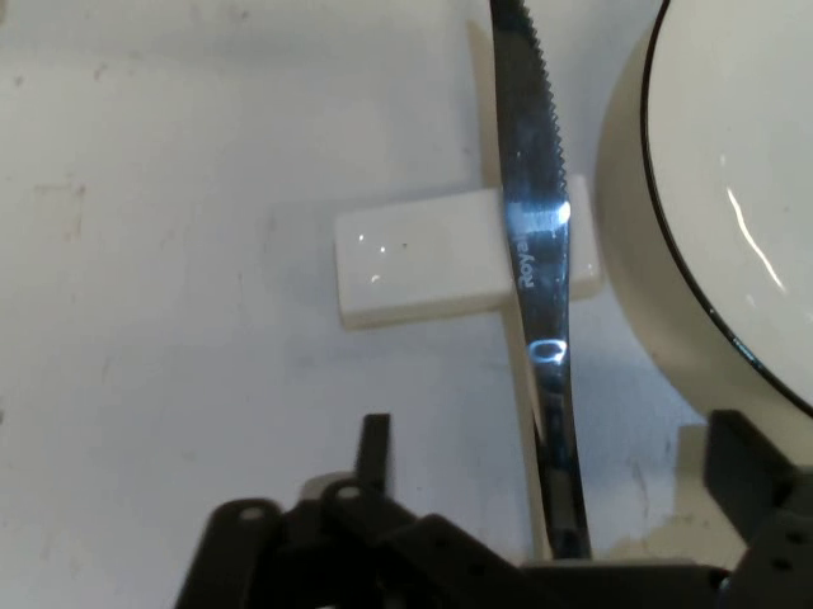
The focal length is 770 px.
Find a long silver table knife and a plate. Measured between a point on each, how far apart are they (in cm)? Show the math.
Long silver table knife: at (535, 184), depth: about 21.2 cm
Plate: at (727, 127), depth: about 20.9 cm
Offset in the image plane: about 5.3 cm
Depth offset = 21.2 - 20.9 = 0.3 cm
Distance = sqrt(offset in the image plane^2 + depth offset^2) = sqrt(5.3^2 + 0.3^2) = 5.3 cm
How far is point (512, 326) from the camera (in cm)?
22.3
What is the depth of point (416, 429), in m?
0.222
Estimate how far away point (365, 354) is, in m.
0.230
